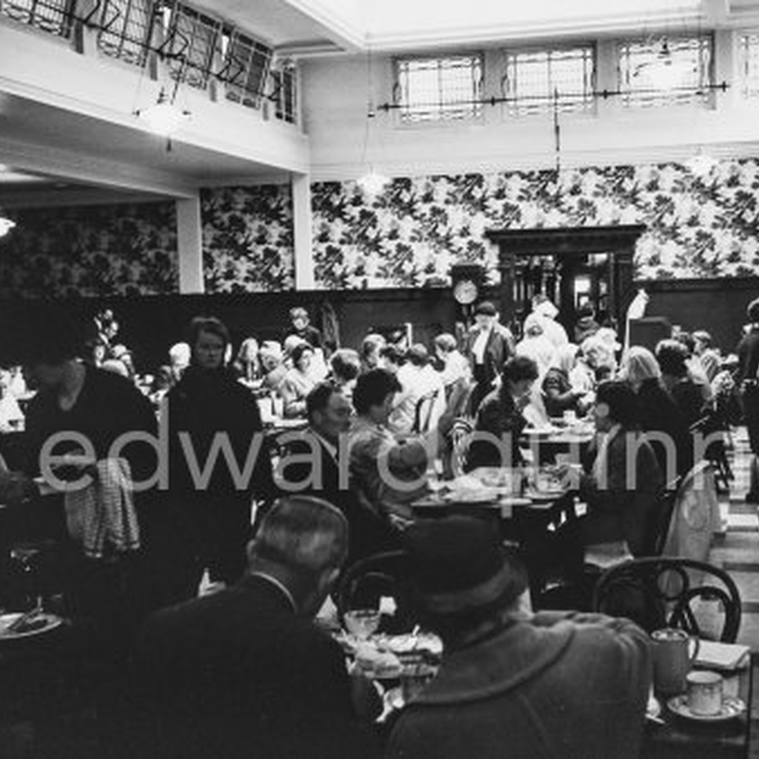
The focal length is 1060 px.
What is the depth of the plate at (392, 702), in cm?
247.5
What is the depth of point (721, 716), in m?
2.354
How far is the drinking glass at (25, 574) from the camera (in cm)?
513.7
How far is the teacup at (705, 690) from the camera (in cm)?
234.0
